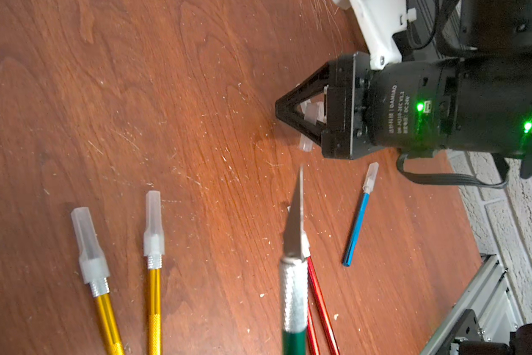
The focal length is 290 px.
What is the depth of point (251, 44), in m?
0.289
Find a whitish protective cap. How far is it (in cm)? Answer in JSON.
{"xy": [92, 257], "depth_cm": 16.2}
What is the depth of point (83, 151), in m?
0.179
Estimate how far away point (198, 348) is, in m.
0.197
